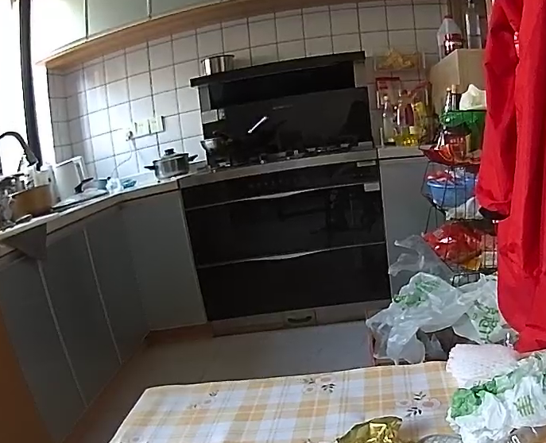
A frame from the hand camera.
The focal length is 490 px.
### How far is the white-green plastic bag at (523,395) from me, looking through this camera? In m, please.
Around 0.43 m.

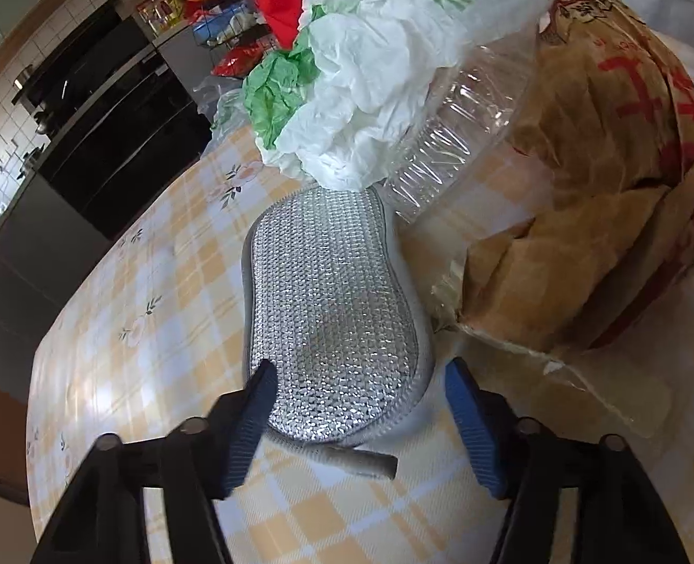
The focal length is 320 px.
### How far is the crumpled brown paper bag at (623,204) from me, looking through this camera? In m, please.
Around 0.07 m.

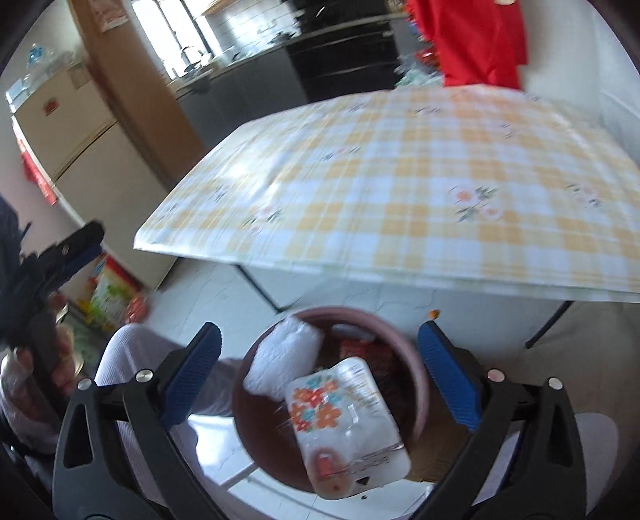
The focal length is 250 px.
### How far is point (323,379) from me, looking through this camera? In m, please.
Around 0.28 m.

